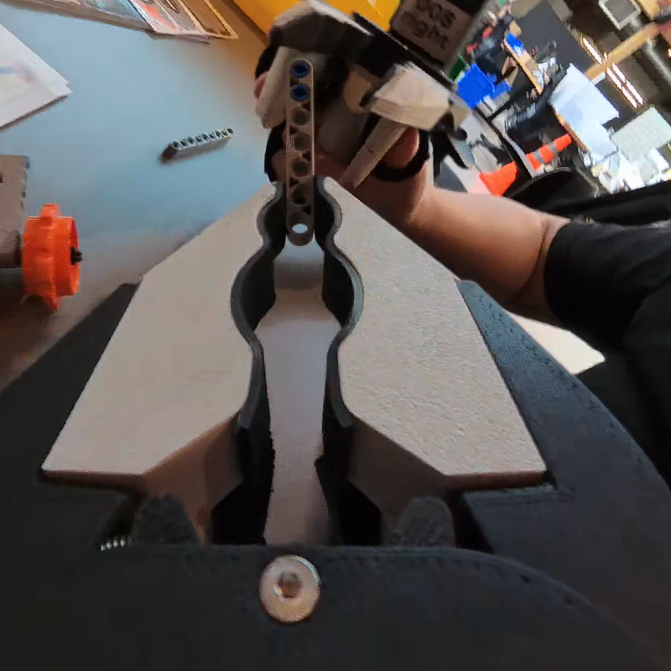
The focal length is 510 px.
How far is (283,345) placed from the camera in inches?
11.55

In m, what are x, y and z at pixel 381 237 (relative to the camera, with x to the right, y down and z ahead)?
(0.009, -0.021, 0.106)

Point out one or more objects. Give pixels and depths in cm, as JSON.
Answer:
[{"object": "grey holed beam", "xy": [299, 142], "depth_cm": 13.5}, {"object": "orange-geared assembly", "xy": [11, 254], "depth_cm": 17.9}]

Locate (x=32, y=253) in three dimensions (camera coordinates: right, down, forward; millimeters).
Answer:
(-106, -30, 170)

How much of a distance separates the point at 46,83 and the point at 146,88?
0.08 m

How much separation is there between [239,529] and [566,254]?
357 millimetres

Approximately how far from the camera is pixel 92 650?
52 mm

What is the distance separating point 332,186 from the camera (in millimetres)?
122

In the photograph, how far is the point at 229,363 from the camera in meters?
0.08

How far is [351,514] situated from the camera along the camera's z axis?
0.839 feet

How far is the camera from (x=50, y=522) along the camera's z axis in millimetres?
63

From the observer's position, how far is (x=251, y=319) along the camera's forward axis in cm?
10.1

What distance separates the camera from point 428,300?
0.305ft

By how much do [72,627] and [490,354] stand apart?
2.47 inches
